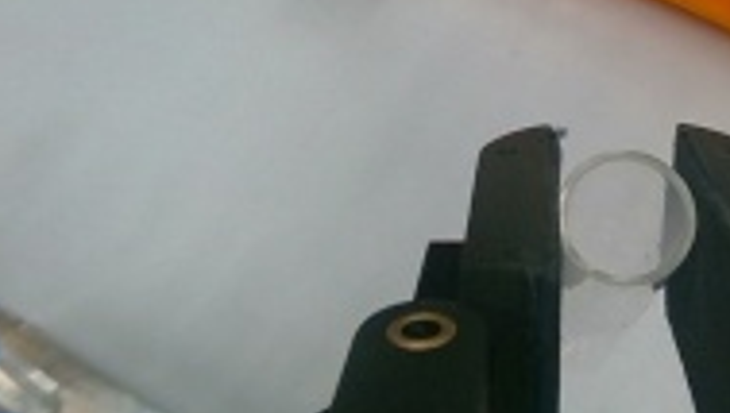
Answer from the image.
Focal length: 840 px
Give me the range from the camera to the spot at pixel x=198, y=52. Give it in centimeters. 35.7 cm.
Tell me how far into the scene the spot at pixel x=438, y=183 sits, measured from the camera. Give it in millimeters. 315 mm.
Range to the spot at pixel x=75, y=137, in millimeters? 349 mm.
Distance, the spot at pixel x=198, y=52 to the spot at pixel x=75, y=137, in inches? 2.2 in.
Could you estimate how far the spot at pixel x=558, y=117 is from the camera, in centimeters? 31.8 cm.
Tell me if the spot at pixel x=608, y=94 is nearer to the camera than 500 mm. Yes.
